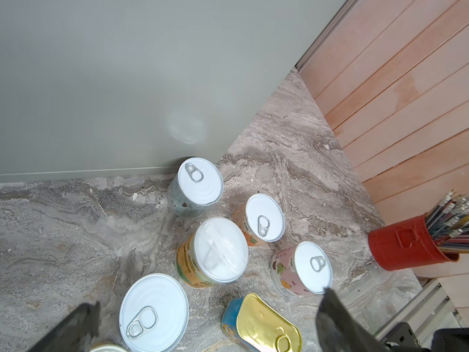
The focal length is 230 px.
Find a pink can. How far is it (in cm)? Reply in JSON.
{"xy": [301, 266], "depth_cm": 34.9}
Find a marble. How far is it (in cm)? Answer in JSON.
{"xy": [2, 255], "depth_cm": 26.2}
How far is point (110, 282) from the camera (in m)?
0.29
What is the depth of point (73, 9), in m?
0.15
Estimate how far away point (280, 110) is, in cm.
62.4
